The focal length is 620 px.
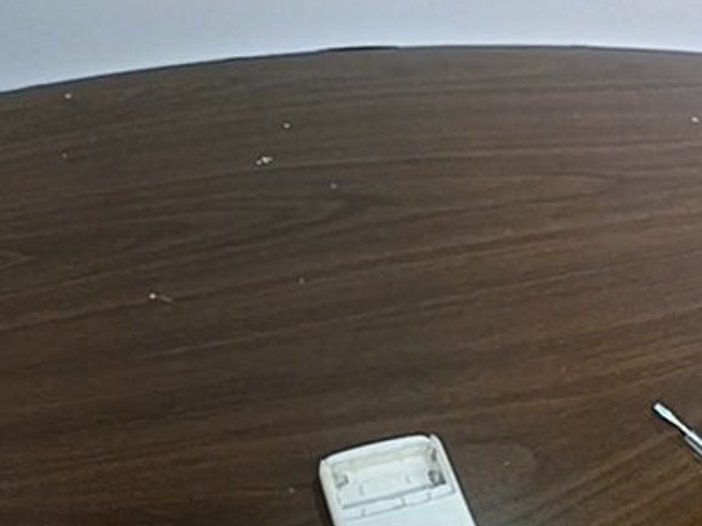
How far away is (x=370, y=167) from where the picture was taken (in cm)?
43.0

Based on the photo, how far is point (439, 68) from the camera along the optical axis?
0.56 m

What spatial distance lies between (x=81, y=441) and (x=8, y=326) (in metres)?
0.09

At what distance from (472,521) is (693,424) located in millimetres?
134

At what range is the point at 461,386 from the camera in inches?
11.74

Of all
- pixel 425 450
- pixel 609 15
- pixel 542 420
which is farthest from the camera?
pixel 609 15

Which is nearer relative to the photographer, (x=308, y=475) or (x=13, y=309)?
(x=308, y=475)

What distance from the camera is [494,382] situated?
0.30 metres

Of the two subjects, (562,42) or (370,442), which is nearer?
(370,442)

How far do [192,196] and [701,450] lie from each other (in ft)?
1.12

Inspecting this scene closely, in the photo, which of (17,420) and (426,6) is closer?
(17,420)

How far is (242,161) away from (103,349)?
0.18 m

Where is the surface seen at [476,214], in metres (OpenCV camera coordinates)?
(0.082, -0.032, 0.396)

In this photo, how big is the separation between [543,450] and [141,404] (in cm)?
19.4

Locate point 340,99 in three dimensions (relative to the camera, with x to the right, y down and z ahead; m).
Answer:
(-0.010, -0.135, 0.498)

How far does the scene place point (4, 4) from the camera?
1.557ft

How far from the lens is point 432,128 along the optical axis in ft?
1.55

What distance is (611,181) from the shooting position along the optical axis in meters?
0.43

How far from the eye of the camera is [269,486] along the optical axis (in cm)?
25.6

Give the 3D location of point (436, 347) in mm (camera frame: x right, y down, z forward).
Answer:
(44, 44, 315)

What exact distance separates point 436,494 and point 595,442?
9.2cm

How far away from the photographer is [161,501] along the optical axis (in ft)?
0.81

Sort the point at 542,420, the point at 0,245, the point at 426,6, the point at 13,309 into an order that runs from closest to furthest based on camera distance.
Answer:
the point at 542,420 < the point at 13,309 < the point at 0,245 < the point at 426,6
